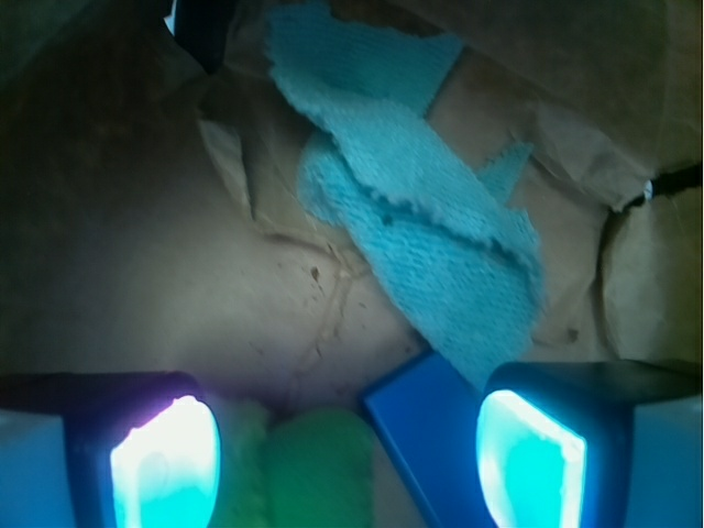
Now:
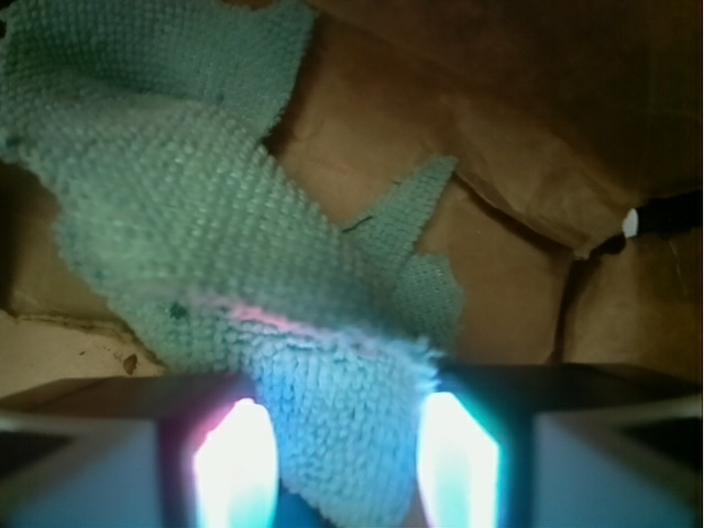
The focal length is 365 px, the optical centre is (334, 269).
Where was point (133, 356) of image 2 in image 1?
[315, 268]
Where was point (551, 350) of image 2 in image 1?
[594, 276]
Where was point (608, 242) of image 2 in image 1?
[634, 200]
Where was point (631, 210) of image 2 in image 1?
[648, 181]
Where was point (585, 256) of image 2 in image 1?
[620, 210]
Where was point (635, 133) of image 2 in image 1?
[652, 132]
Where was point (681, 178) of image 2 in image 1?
[679, 160]
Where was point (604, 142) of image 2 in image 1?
[633, 137]
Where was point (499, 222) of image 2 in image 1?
[558, 191]
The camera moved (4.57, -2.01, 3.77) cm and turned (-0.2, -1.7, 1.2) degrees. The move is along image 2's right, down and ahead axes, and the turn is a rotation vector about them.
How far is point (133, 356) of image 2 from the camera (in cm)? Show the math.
Match in image 1: (315, 268)
Lens distortion: small
With the camera's turn undone = (315, 268) rotated by (0.2, 1.7, -1.2) degrees = (326, 267)
Disparity in x = 326 − 133 = 193 px
Pixels from centre = 326 − 334 = -8 px
Depth = (focal length × move right − pixels from centre × move ahead) ÷ disparity = (365 × 4.57 − (-8) × 3.77) ÷ 193 = (1668.05 − (-30.16)) ÷ 193 = 1698.21 ÷ 193 = 8.8 cm
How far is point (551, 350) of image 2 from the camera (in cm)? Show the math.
Match in image 1: (594, 276)
Lens distortion: too large to triangulate
Depth by eye ≈ 9.1 cm
